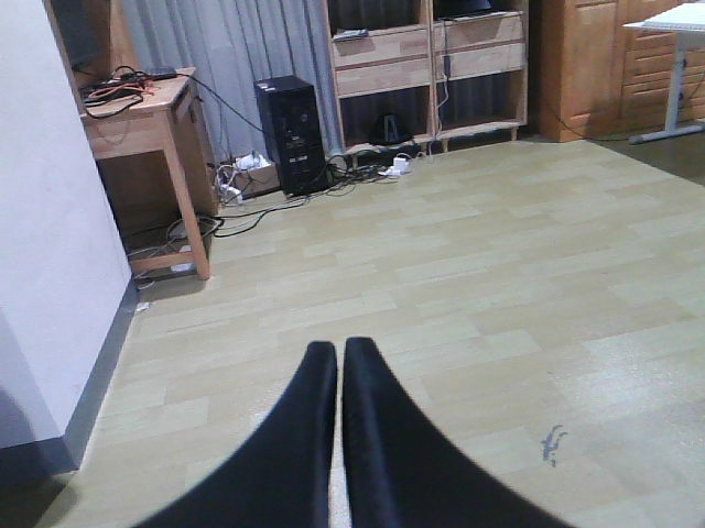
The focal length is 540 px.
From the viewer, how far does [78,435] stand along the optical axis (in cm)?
141.1

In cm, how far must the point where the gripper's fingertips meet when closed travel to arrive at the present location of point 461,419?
134.3

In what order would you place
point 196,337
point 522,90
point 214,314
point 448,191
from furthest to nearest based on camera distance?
point 522,90 > point 448,191 > point 214,314 > point 196,337

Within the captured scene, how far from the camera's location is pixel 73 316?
1.52 m

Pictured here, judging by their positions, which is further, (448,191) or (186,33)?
(186,33)

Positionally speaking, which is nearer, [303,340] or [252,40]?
[303,340]

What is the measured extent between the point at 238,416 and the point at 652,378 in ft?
3.55

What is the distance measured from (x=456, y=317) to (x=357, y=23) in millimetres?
2146

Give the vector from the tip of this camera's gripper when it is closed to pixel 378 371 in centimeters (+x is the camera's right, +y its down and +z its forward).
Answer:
(0.6, -0.6, -2.0)

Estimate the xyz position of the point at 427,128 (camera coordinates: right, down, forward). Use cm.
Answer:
(54.1, -71.5, 342.4)

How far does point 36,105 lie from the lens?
5.055ft

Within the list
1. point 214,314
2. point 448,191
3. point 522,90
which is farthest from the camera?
point 522,90

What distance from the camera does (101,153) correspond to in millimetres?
1978

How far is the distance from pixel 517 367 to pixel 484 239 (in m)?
0.84

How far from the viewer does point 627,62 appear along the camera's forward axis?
3173 mm

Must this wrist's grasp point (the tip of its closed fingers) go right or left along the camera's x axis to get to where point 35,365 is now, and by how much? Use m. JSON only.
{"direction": "left", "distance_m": 0.708}

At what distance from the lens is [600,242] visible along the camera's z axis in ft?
6.95

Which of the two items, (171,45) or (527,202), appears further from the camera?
(171,45)

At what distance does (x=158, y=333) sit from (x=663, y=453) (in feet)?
5.03

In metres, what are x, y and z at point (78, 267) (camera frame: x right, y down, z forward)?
(-0.779, 0.078, 1.621)

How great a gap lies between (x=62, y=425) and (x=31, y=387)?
0.14 metres

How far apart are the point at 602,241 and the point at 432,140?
1.50 meters

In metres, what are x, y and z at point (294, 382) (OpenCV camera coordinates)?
(-0.008, 0.024, 0.094)

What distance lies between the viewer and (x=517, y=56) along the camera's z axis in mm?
3253

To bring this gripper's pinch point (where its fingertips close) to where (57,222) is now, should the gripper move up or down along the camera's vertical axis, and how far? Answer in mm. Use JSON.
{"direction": "up", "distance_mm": 83}

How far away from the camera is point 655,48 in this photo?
3.16 metres

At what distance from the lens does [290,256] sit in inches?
92.97
